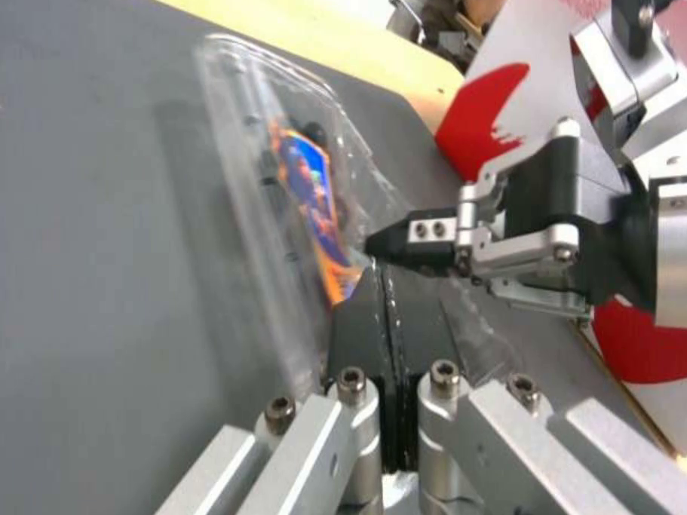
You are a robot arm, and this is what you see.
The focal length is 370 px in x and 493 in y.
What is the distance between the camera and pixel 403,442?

10.7 cm

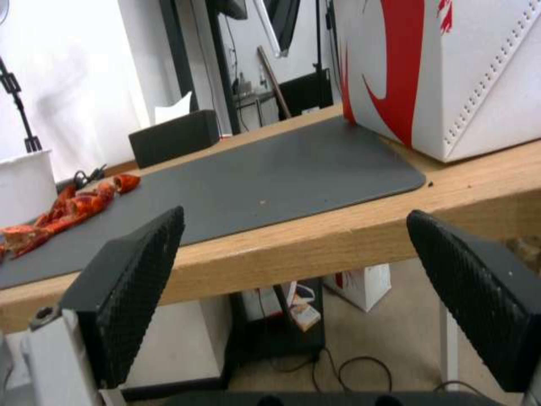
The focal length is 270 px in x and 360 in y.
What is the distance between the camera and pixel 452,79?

17.8 cm

